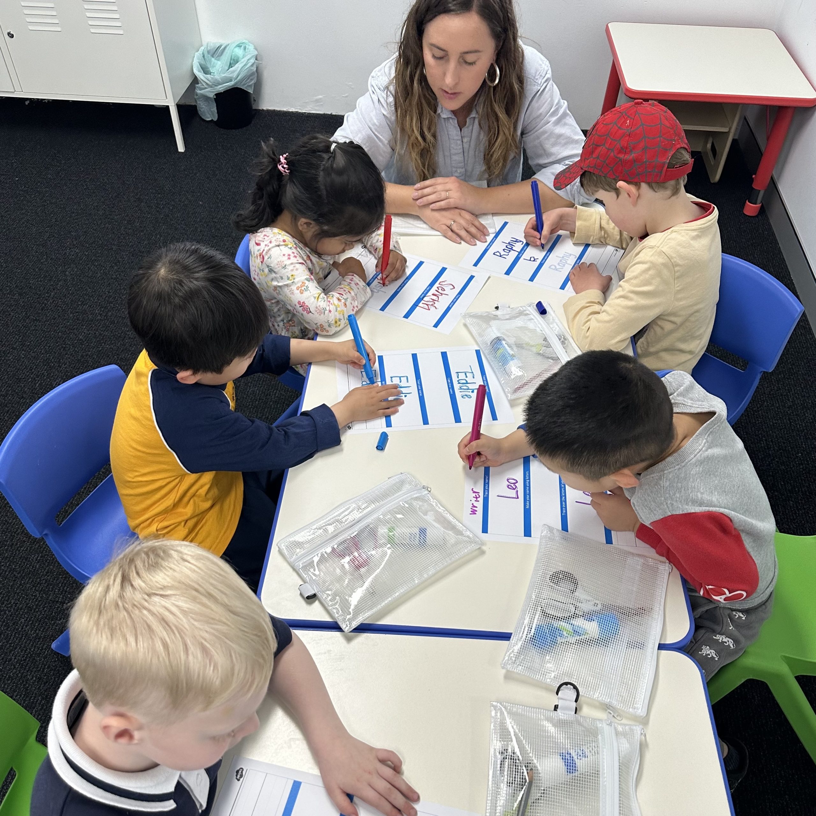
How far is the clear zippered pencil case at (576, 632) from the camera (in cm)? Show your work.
Endpoints: (625, 549), (582, 694)
True size ≈ 21.8 cm
Size in the image = √((625 - 582)² + (694 - 549)²) = 151 px
Focal length ≈ 700 px
Depth = focal length · true size / size in the image = 700 · 21.8 / 151 = 101.1 cm
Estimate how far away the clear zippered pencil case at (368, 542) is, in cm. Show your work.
Endpoints: (302, 586), (436, 500)
True size ≈ 24.7 cm
Size in the image = √((436 - 302)² + (586 - 500)²) = 159 px
Depth = focal length · true size / size in the image = 700 · 24.7 / 159 = 108.7 cm
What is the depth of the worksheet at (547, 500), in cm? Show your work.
Endpoints: (465, 525), (633, 534)
True size ≈ 27.9 cm
Size in the image = √((633 - 465)² + (534 - 525)²) = 168 px
Depth = focal length · true size / size in the image = 700 · 27.9 / 168 = 116.2 cm
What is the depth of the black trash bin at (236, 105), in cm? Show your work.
Endpoints: (233, 87), (233, 129)
True size ≈ 21.5 cm
Size in the image = 129 - 87 = 42 px
Depth = focal length · true size / size in the image = 700 · 21.5 / 42 = 358.3 cm
